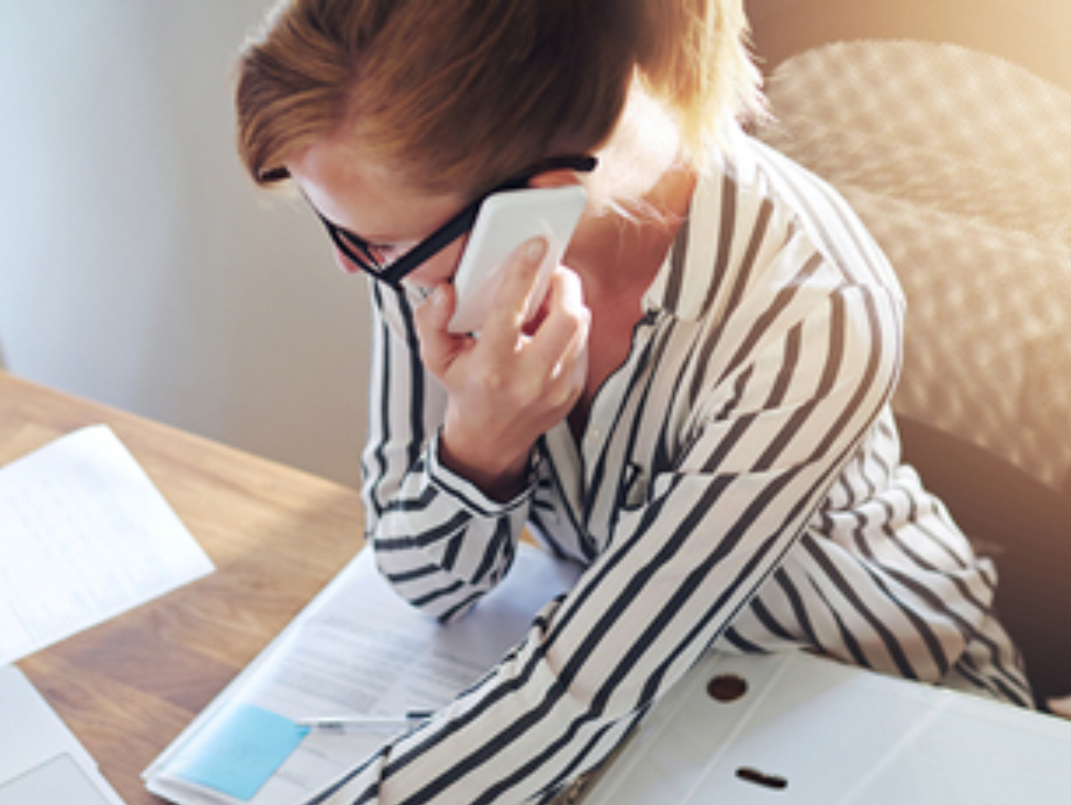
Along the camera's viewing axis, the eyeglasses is 4.4 feet out.
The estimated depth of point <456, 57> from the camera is 4.2 feet.
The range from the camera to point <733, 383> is 4.8 feet.
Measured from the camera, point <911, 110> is 5.2 feet away.
